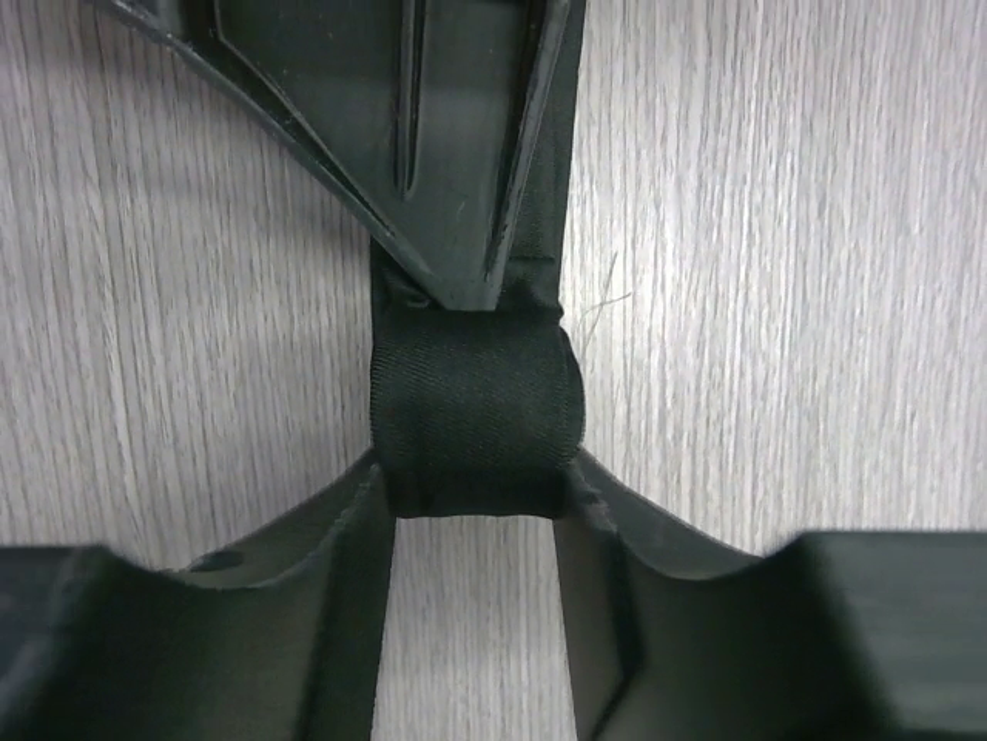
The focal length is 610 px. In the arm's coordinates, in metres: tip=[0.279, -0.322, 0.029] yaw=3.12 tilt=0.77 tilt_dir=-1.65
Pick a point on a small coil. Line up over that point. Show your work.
Small coil: pixel (478, 409)
Going straight down, the gripper lands at: (481, 448)
Error right in the picture ~ -0.002 m
Error up in the picture ~ 0.014 m
Picture right, in the arm's axes = (cos(yaw), sin(yaw)) = (cos(3.12), sin(3.12)) = (-1.000, 0.022)
Picture up, in the arm's axes = (-sin(yaw), cos(yaw)) = (-0.022, -1.000)
Move = error right * picture right + error up * picture up = -0.002 * (-1.000, 0.022) + 0.014 * (-0.022, -1.000) = (0.002, -0.014) m
Target = tip + move = (0.279, -0.322) + (0.002, -0.014) = (0.281, -0.336) m
Length of the move = sqrt(0.002**2 + (-0.014)**2) = 0.014 m
Already lined up (within 0.02 m)? 0.014 < 0.02, so yes
